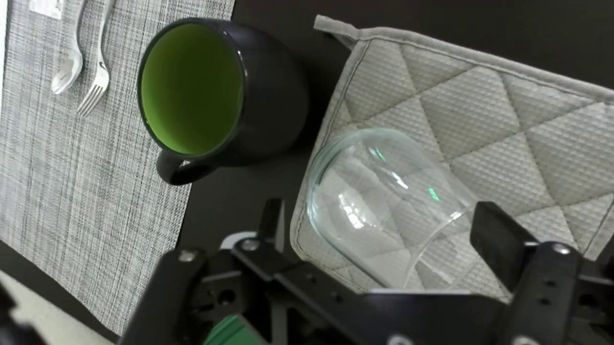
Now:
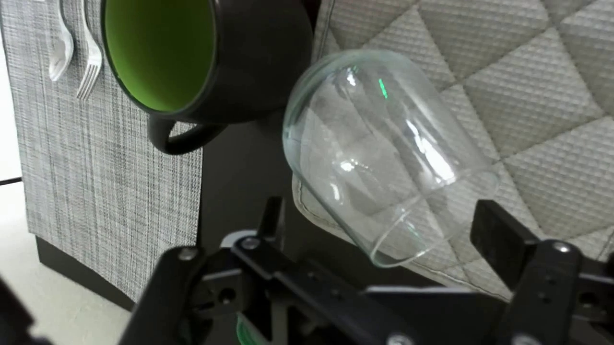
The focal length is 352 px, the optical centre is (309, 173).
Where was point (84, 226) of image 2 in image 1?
[53, 233]
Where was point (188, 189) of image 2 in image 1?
[171, 212]
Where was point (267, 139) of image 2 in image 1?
[255, 179]
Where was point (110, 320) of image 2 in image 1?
[63, 331]
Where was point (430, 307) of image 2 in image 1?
on the gripper
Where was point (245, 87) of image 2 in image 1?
[254, 143]
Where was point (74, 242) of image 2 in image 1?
[38, 248]
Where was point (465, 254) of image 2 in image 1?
hidden
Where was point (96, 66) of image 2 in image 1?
[101, 87]
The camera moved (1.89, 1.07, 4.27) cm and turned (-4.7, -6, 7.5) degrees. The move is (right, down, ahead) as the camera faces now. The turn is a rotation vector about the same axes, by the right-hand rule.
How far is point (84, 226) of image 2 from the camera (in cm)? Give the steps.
Match in image 1: (53, 233)
Lens distortion: small
Corrected for the turn = (53, 233) rotated by (4.7, 6, -7.5) degrees = (116, 229)
Shift in x = 116 - 84 = 32 px
Pixels from centre = 116 - 309 = -193 px
Depth = (focal length × move right - pixels from centre × move ahead) / shift = (352 × 1.89 - (-193) × 4.27) / 32 = (665.28 - (-824.11)) / 32 = 1489.39 / 32 = 46.5 cm
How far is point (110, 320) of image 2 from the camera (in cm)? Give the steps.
Match in image 1: (63, 331)
Lens distortion: small
Corrected for the turn = (63, 331) rotated by (4.7, 6, -7.5) degrees = (140, 315)
Shift in x = 140 - 110 = 30 px
Pixels from centre = 140 - 309 = -169 px
Depth = (focal length × move right - pixels from centre × move ahead) / shift = (352 × 1.89 - (-169) × 4.27) / 30 = (665.28 - (-721.63)) / 30 = 1386.91 / 30 = 46.2 cm
